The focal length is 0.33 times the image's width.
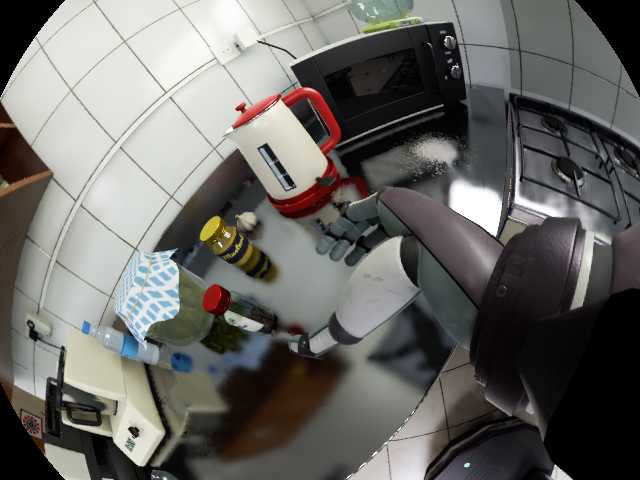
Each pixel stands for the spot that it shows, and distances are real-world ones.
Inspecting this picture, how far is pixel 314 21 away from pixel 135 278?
110.2 centimetres

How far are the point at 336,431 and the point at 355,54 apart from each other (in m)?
0.669

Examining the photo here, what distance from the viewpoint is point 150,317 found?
25.0 cm

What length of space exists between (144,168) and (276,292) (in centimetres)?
51.8

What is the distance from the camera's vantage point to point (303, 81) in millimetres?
372

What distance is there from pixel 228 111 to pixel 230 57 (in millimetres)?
196

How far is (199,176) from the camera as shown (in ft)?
1.847

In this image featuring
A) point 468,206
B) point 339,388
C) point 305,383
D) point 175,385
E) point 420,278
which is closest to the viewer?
point 420,278

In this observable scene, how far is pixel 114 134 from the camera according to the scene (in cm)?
32.1

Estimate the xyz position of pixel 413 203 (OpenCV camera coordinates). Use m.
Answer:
(0.044, -0.017, 0.091)

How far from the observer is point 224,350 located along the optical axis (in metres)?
0.332

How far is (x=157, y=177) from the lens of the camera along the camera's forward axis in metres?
0.466

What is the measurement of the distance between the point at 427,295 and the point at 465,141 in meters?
0.466

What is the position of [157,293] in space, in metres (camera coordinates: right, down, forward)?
(-0.268, 0.088, 0.268)

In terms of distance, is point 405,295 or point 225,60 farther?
point 225,60

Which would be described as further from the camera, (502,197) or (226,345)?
(226,345)

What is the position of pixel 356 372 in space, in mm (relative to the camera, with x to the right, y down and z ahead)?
(47, 169, 230)

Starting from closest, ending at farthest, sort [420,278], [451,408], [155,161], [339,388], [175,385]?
[420,278], [339,388], [175,385], [155,161], [451,408]

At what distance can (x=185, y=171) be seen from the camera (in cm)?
52.4

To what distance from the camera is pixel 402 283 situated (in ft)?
0.255

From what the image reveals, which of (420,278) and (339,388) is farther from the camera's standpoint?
(339,388)

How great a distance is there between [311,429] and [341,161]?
533 mm

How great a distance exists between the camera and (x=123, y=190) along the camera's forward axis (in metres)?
0.398
